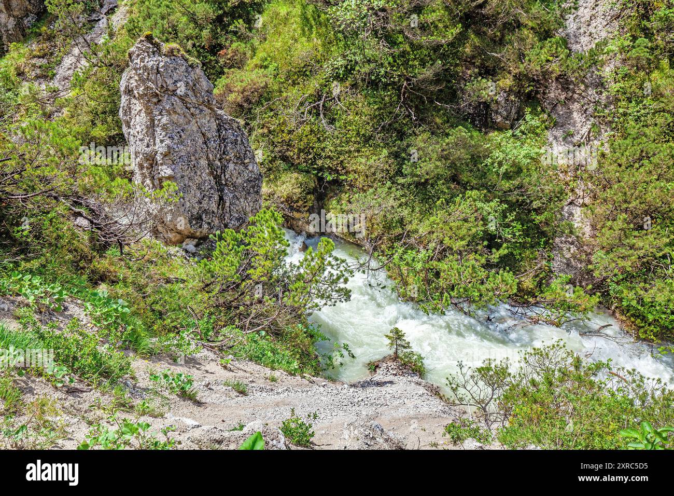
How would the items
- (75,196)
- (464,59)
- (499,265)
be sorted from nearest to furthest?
(75,196) < (499,265) < (464,59)

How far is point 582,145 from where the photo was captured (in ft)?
43.5

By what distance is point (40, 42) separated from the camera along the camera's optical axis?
15898 millimetres

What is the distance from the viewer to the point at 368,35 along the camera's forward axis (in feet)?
45.3

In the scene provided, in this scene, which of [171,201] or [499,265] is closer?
[171,201]

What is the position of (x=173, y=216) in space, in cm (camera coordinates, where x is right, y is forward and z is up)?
(-457, 1009, 88)

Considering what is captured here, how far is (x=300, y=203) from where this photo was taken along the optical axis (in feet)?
44.0

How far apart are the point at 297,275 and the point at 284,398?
101 inches

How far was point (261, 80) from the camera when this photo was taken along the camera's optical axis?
46.4 ft

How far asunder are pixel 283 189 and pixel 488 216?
23.7 feet

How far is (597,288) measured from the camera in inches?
468

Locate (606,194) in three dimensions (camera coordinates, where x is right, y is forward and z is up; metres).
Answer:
(8.59, 11.51, 1.71)

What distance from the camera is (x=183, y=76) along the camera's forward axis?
9859 millimetres

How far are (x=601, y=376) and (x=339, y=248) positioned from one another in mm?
8627

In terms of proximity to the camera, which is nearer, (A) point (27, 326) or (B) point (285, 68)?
(A) point (27, 326)

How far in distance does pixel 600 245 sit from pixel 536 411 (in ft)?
26.3

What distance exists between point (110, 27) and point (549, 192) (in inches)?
747

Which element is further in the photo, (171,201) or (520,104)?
(520,104)

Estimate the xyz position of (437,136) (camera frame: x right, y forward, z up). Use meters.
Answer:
(3.80, 13.69, 4.24)

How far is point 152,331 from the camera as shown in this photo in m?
6.80

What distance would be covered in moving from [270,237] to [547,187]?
999cm

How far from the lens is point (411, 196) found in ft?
42.3

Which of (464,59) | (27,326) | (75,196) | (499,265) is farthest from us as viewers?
(464,59)
